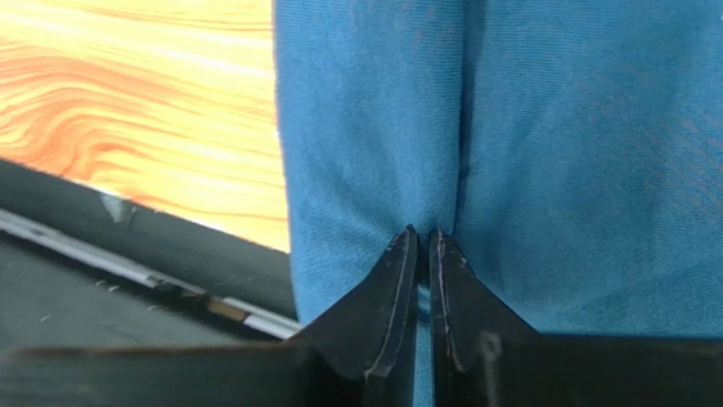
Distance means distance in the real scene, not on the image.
Measure how far the point at x=372, y=116 and the point at x=311, y=170 are from each other.
Answer:
Looks like 2.2 cm.
Can you estimate how far the point at x=256, y=21 is from the point at x=201, y=232?
Answer:
Best guess: 9.0 cm.
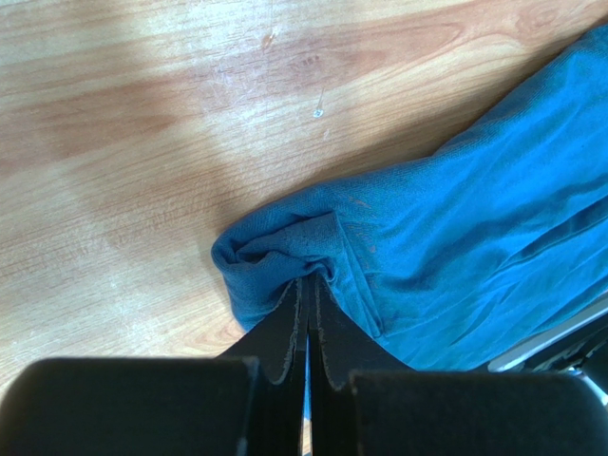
Measure how far the point at x=432, y=169 and the point at x=522, y=22 are from each other.
Answer:
Looks like 5.6 cm.
Can you estimate how far the point at x=315, y=177 is from the point at x=131, y=216?
Answer:
Best guess: 5.8 cm.
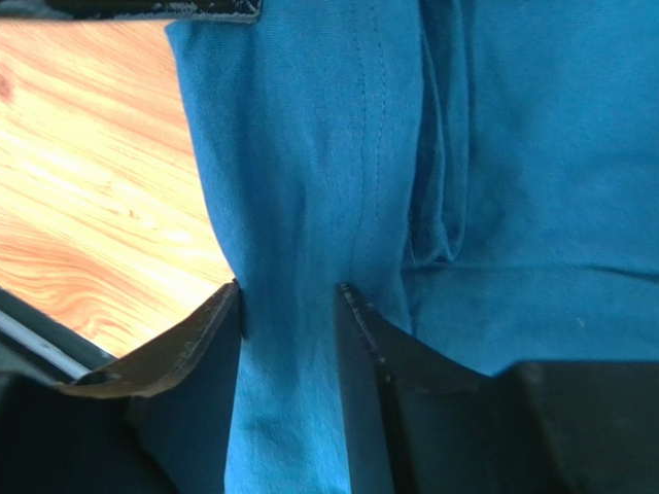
Measure how far the point at x=12, y=418 and the point at x=519, y=406 are from each other.
Answer:
Looks like 4.1 cm.
Can you estimate how far the point at x=348, y=386 is from the point at x=383, y=364?
Answer:
Best guess: 3.3 cm.
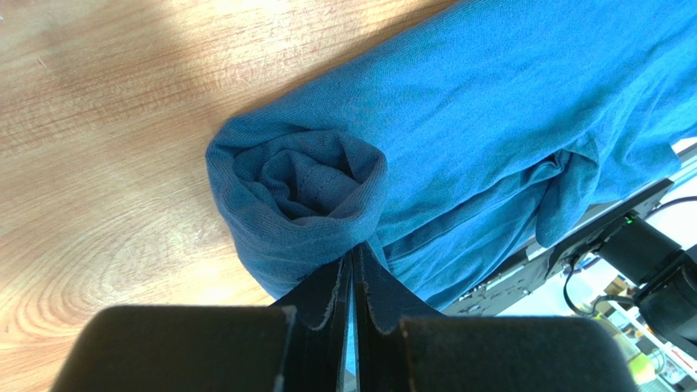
Measure how far the point at x=665, y=322 and the point at x=316, y=163 are from each other.
Answer:
Looks like 42.7 cm.
Can you estimate how far the point at x=115, y=194 is from the point at x=499, y=207?
Answer:
Best guess: 19.7 cm.
